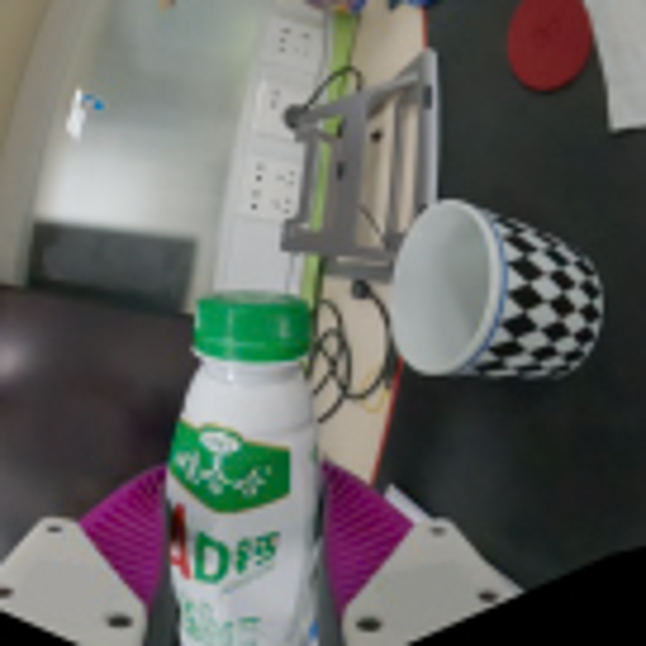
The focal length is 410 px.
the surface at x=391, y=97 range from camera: 40 cm
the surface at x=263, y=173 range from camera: 51 cm
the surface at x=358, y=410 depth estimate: 43 cm
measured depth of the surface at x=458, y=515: 26 cm
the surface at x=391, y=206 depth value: 39 cm
